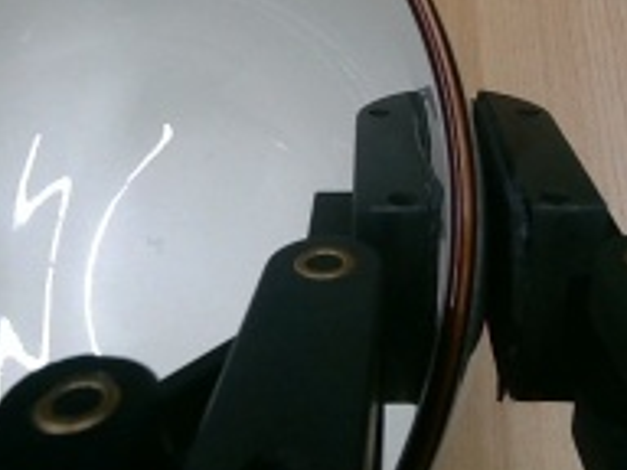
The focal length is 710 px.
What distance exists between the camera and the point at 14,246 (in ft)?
0.60

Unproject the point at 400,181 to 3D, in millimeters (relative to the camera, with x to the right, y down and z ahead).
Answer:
(11, -7, 85)

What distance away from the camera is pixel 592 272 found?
73 mm

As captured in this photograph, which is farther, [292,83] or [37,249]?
[37,249]

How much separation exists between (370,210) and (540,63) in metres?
0.14

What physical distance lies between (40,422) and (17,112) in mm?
132

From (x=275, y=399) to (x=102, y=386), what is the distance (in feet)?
0.05

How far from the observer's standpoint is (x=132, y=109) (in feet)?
0.58

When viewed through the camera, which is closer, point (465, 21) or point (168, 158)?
point (168, 158)

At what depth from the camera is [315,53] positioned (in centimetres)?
14.2

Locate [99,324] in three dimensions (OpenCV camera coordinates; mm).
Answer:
(-51, 21, 180)

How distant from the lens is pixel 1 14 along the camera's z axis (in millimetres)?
167

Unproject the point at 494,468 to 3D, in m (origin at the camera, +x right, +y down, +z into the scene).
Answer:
(0.045, 0.057, 0.173)

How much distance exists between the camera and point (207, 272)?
17.0 centimetres

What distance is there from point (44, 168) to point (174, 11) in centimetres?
5.2

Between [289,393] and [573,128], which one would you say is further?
[573,128]

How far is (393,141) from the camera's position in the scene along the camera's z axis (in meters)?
0.09

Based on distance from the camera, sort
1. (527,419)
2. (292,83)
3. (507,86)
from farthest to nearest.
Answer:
(507,86), (527,419), (292,83)

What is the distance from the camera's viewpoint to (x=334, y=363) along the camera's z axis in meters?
0.06

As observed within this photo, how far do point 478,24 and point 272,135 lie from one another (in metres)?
0.09

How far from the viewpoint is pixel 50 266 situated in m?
0.18

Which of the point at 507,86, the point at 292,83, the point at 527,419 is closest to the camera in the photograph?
the point at 292,83
